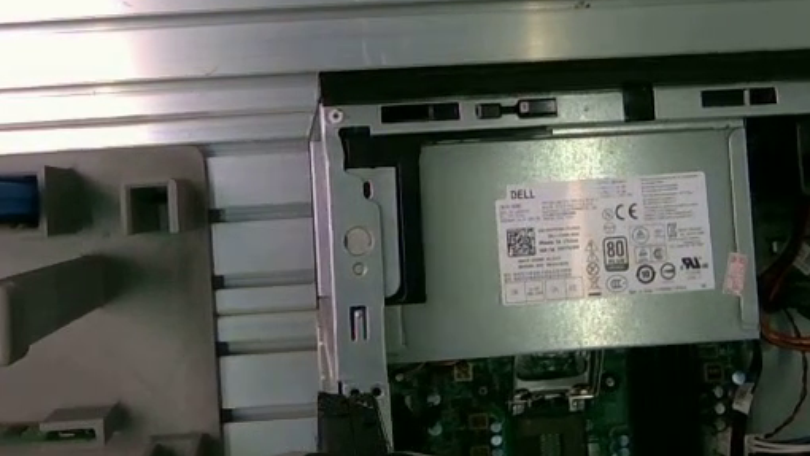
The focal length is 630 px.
In reality, the power-supply box is 7.5 cm wide.
Judging from the image, the power-supply box is about 11.8 cm long.
Looking through the camera, the power-supply box is about 22.2 cm away.
